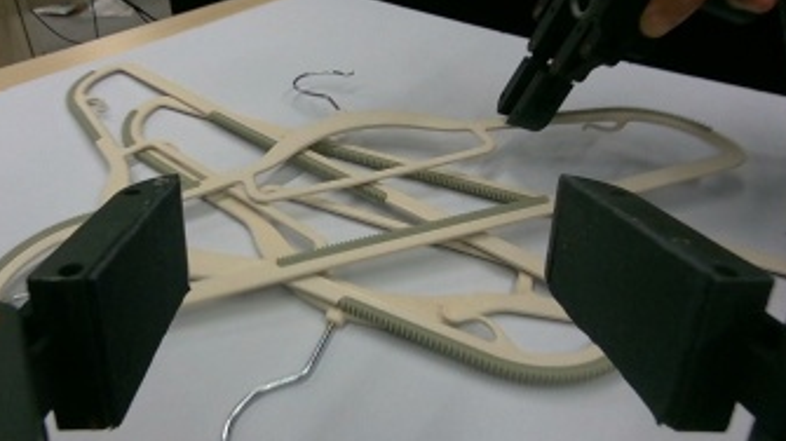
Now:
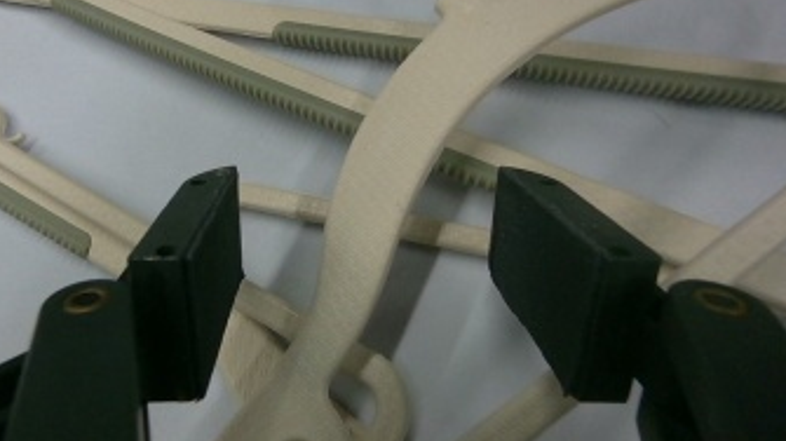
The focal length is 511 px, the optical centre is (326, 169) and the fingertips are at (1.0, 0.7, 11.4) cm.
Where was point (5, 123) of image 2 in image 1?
[177, 149]
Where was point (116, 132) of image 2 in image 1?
[226, 161]
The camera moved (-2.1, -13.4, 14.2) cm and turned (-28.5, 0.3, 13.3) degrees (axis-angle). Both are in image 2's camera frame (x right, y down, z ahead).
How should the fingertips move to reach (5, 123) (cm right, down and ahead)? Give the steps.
Same point in image 1: (177, 149)
Lens distortion: small
With the camera's turn undone = (177, 149) rotated by (28.5, -0.3, -13.3) degrees = (120, -88)
Disparity in y = -88 - 123 = -211 px
Pixels from centre = -88 - 169 = -257 px
Depth = (focal length * move down - pixels from centre * move ahead) / disparity = (511 * (-13.4) - (-257) * 14.2) / (-211) = (-6847.4 - (-3649.4)) / (-211) = -3198 / (-211) = 15.2 cm
Right of the camera = (x - centre x) * depth / focal length = (5 - 326) * 15.2 / 511 = -9.5 cm
Down from the camera = (y - centre y) * depth / focal length = (123 - 169) * 15.2 / 511 = -1.4 cm
From the fingertips = (right, down, depth) - fingertips = (-9.5, -1.4, 15.2) - (1.0, 0.7, 11.4) = (-10.5, -2.1, 3.8) cm
Between the fingers? no
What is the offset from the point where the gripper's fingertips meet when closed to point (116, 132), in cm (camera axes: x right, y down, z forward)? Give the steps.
Same point in image 1: (226, 161)
Lens distortion: small
With the camera's turn undone = (226, 161) rotated by (28.5, -0.3, -13.3) degrees = (178, -87)
Disparity in y = -87 - 132 = -219 px
Pixels from centre = -87 - 169 = -256 px
Depth = (focal length * move down - pixels from centre * move ahead) / disparity = (511 * (-13.4) - (-256) * 14.2) / (-219) = (-6847.4 - (-3635.2)) / (-219) = -3212.2 / (-219) = 14.7 cm
Right of the camera = (x - centre x) * depth / focal length = (116 - 326) * 14.7 / 511 = -6.0 cm
Down from the camera = (y - centre y) * depth / focal length = (132 - 169) * 14.7 / 511 = -1.1 cm
From the fingertips = (right, down, depth) - fingertips = (-6.0, -1.1, 14.7) - (1.0, 0.7, 11.4) = (-7.0, -1.8, 3.3) cm
Between the fingers? no
